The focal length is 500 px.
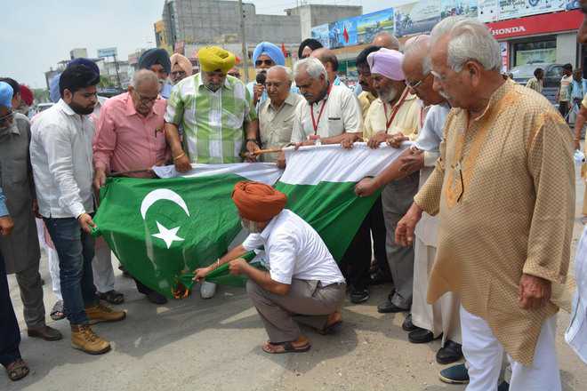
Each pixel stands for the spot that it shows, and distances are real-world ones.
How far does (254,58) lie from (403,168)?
2723 millimetres

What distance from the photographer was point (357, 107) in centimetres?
395

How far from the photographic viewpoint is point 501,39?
2362cm

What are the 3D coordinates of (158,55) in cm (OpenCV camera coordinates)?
(-142, -148, 532)

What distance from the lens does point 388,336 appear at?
343 centimetres

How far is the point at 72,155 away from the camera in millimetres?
3436

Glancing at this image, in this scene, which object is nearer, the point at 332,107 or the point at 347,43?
the point at 332,107

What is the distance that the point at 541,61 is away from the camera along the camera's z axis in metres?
22.5

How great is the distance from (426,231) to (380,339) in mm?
821

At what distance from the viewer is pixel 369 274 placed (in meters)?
4.27

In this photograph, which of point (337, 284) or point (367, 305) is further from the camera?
point (367, 305)

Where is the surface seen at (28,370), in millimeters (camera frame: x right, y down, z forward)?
(-1744, 1148, 3316)

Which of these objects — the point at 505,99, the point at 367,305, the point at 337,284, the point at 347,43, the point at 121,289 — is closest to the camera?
the point at 505,99

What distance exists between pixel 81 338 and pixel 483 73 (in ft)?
10.1

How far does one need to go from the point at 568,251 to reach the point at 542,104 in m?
0.57

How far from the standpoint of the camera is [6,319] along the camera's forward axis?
10.7ft

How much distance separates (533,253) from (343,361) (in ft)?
5.30

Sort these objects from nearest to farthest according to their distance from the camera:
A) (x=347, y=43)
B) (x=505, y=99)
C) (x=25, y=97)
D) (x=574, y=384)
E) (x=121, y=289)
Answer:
(x=505, y=99)
(x=574, y=384)
(x=121, y=289)
(x=25, y=97)
(x=347, y=43)

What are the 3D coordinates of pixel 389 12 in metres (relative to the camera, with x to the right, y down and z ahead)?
(6.48, -12.39, 34.22)

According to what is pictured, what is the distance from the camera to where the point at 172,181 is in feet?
13.0

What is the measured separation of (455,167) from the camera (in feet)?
7.27

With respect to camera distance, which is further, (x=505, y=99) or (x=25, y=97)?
(x=25, y=97)

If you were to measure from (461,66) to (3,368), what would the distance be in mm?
3447
